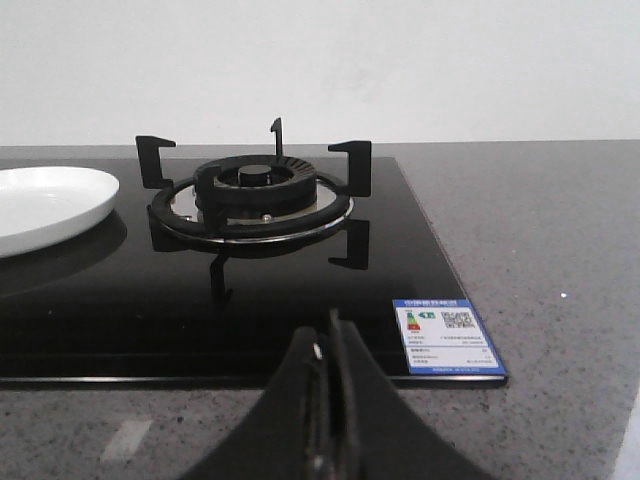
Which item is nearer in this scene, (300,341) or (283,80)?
(300,341)

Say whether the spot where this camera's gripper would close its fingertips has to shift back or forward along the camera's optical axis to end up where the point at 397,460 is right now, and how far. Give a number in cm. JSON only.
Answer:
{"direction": "back", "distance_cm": 5.2}

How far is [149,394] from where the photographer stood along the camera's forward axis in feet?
0.781

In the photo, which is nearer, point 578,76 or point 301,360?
point 301,360

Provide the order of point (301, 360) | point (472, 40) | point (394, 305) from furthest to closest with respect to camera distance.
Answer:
1. point (472, 40)
2. point (394, 305)
3. point (301, 360)

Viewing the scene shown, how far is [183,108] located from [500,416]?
1.977 feet

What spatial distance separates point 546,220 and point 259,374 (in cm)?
31.4

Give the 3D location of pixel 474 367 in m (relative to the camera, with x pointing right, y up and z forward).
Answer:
(0.078, -0.068, 0.244)

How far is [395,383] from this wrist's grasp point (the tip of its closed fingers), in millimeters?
136

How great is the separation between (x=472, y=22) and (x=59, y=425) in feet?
2.127

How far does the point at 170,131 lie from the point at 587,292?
1.894 feet

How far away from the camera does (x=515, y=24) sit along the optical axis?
65.7 centimetres

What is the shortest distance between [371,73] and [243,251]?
411 mm

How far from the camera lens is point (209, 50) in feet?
2.186

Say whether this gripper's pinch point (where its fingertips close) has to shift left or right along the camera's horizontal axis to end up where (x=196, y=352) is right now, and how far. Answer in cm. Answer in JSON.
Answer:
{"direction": "left", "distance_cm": 6.6}

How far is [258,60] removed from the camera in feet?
2.206

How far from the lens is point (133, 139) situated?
2.334 feet

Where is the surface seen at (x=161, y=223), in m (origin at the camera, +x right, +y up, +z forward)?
(-0.128, 0.004, 0.407)

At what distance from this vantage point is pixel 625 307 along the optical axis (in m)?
0.311

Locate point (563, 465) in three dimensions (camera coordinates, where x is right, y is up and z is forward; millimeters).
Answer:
(100, -96, 201)

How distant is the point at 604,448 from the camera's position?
20.9 centimetres

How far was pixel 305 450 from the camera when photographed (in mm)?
68

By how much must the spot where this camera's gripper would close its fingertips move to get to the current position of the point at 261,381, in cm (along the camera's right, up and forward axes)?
(-3.0, -4.3, 12.5)

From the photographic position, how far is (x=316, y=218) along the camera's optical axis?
15.82 inches

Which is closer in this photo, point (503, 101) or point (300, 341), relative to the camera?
point (300, 341)

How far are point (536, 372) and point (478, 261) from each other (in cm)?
12.5

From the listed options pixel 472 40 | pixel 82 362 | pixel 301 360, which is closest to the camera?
pixel 301 360
